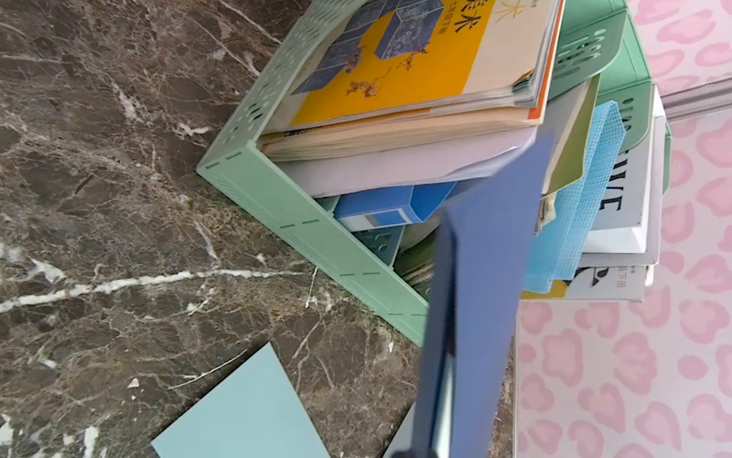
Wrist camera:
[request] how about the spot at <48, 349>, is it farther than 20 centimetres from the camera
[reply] yes
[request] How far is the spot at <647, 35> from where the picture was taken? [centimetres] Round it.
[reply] 53
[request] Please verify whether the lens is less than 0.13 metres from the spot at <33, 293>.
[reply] no
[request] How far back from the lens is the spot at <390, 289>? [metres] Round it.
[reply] 0.43
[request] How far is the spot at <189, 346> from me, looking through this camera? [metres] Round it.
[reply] 0.37
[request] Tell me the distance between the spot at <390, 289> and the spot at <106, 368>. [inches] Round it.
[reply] 9
